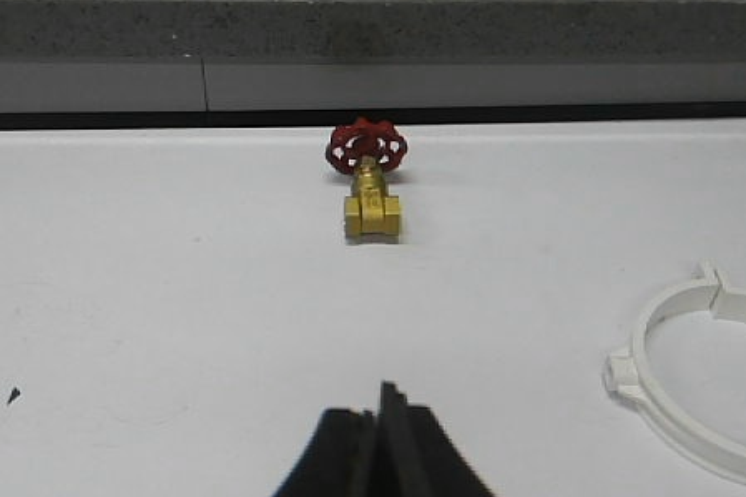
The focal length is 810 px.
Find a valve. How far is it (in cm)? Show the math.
Location: (366, 148)
Edge pixels: (366, 120), (366, 233)
Size in pixels = 233 − 120 = 113 px
Physical size ≈ 7.2 cm
Distance = focal length × physical size / size in pixels = 810 × 7.2 / 113 = 51.6 cm
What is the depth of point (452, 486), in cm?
9.1
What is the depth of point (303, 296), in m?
0.463
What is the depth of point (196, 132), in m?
0.574
